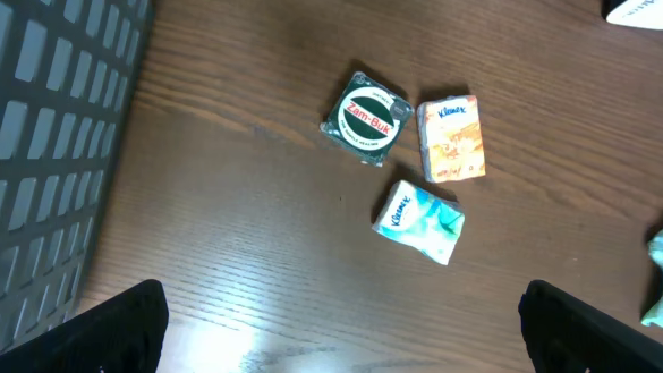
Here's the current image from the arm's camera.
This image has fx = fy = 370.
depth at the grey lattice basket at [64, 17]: 17.8 centimeters
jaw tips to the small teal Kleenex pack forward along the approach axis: 20.0 centimeters
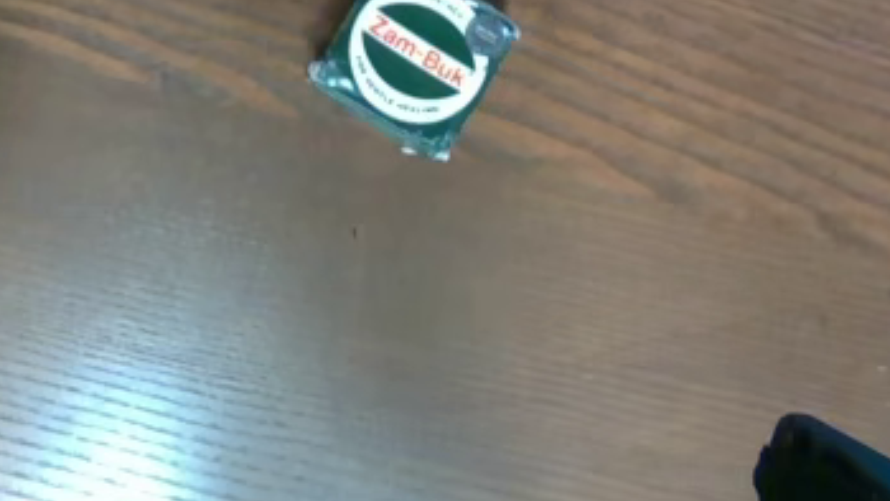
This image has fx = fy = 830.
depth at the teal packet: 32.3 centimeters
